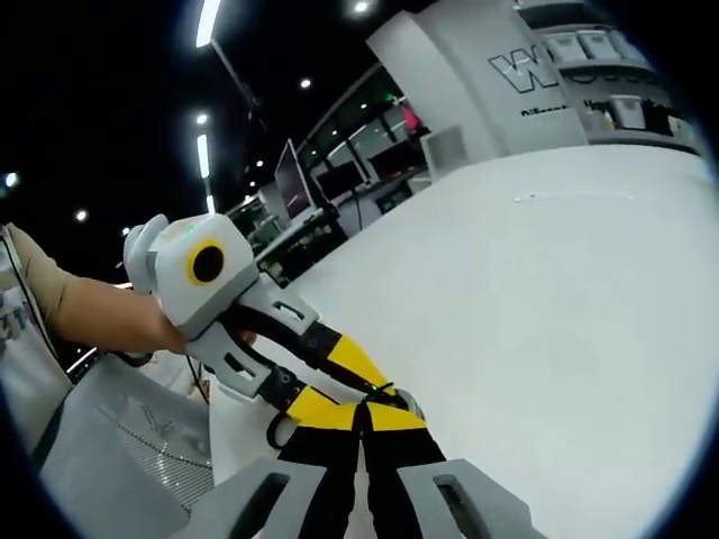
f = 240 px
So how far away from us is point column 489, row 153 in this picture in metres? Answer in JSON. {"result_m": 1.64}
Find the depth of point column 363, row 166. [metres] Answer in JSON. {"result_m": 3.49}
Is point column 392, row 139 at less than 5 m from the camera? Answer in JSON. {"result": true}
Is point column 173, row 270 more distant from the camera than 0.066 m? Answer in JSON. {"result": true}
